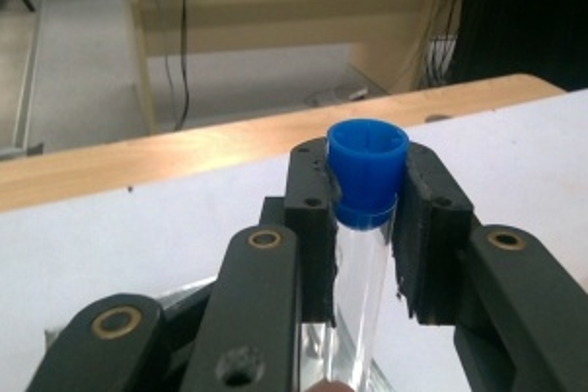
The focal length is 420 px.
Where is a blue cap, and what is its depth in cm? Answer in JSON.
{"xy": [368, 180], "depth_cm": 9.3}
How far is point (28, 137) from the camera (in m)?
1.552
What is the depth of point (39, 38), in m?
2.403
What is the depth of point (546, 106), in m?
0.512
